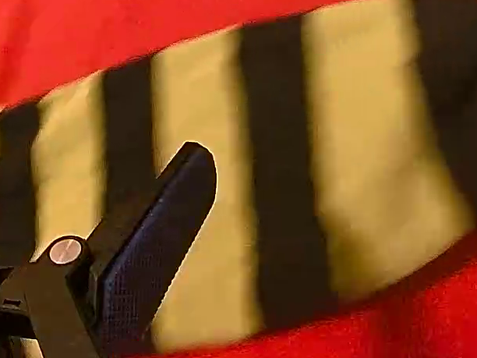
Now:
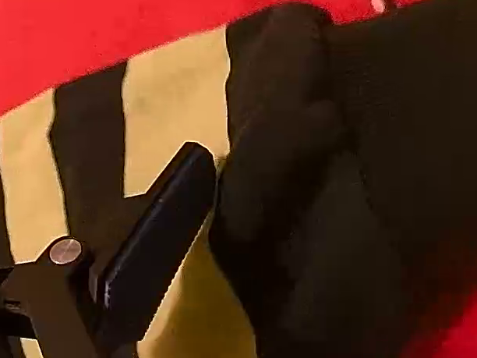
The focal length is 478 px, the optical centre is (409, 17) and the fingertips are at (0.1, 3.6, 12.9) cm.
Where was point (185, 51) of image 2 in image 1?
[363, 10]
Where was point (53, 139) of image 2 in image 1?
[238, 65]
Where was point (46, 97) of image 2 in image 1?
[219, 35]
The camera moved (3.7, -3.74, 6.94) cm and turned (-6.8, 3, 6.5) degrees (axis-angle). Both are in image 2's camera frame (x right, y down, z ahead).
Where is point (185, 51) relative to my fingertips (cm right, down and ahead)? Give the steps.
Same point in image 1: (363, 10)
Lens distortion: too large to triangulate
Depth by eye ≈ 13.9 cm
Right of the camera ≈ -7.1 cm
Down from the camera ≈ 1.1 cm
From the fingertips = (right, down, depth) - fingertips = (-7.1, 1.1, 13.9) - (0.1, 3.6, 12.9) = (-7.2, -2.5, 1.0) cm
Between the fingers? no
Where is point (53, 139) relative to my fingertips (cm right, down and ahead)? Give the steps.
Same point in image 1: (238, 65)
Lens distortion: too large to triangulate
Depth by eye ≈ 13.6 cm
Right of the camera ≈ -13.1 cm
Down from the camera ≈ 4.5 cm
From the fingertips = (right, down, depth) - fingertips = (-13.1, 4.5, 13.6) - (0.1, 3.6, 12.9) = (-13.2, 0.9, 0.7) cm
Between the fingers? no
